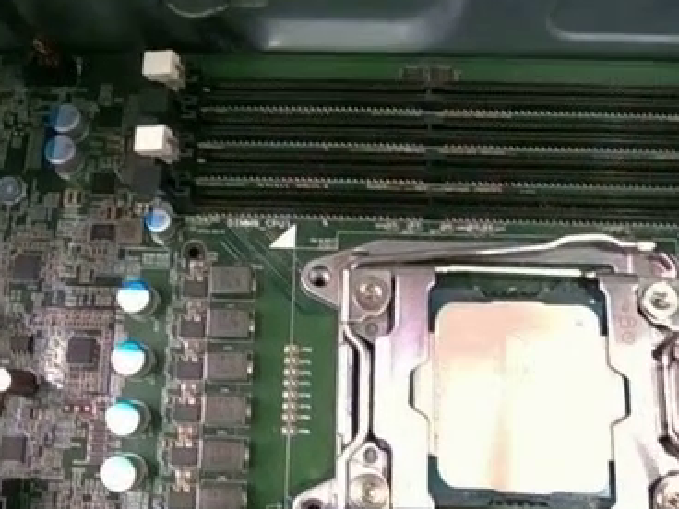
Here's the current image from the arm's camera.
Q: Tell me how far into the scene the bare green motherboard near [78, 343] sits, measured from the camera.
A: 177 mm
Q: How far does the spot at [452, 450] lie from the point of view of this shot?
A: 167 mm
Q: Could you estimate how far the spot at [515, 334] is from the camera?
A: 174 mm
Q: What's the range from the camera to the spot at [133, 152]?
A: 187 mm
